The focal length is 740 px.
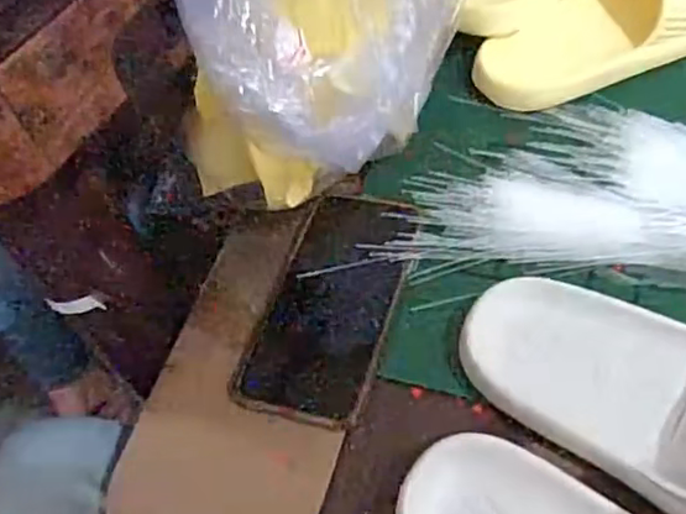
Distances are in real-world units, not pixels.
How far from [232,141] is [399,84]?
120 mm

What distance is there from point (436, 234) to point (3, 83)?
0.271 m

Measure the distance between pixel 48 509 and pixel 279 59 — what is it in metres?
0.323

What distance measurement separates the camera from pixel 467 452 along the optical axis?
39.8 centimetres

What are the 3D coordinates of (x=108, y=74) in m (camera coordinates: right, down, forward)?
(-0.129, -0.101, 0.404)

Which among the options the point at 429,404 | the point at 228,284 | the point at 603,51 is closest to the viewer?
the point at 429,404

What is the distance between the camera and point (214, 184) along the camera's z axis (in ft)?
1.771

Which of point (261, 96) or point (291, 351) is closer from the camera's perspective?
point (261, 96)

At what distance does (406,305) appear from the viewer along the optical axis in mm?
471

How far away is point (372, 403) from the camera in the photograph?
1.471 ft

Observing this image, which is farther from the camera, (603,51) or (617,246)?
(603,51)

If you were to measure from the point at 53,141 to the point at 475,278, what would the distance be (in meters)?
0.261

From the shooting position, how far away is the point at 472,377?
17.17 inches

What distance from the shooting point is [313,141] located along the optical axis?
0.424 m

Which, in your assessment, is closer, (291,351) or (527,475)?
(527,475)

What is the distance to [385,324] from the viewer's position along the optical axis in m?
0.469

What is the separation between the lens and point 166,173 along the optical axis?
1.710 ft

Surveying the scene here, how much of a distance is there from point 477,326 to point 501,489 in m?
0.091

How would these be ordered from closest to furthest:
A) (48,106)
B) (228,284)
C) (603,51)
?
(48,106), (228,284), (603,51)

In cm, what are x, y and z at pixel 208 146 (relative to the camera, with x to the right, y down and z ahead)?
(-9.5, -8.0, 52.5)

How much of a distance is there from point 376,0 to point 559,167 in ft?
0.558

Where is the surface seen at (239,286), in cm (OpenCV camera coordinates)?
(-7.1, 1.8, 51.5)

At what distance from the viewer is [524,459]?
1.284ft
